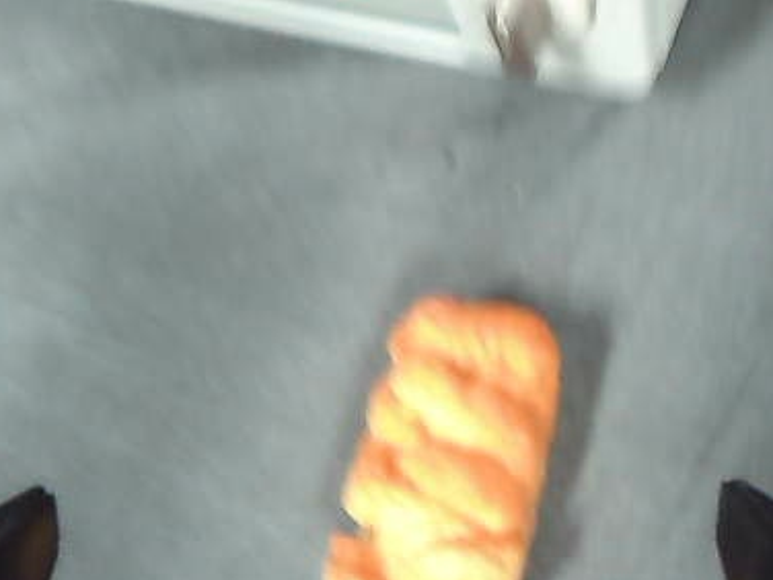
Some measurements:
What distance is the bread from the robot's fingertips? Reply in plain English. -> My estimate: 6.1in.
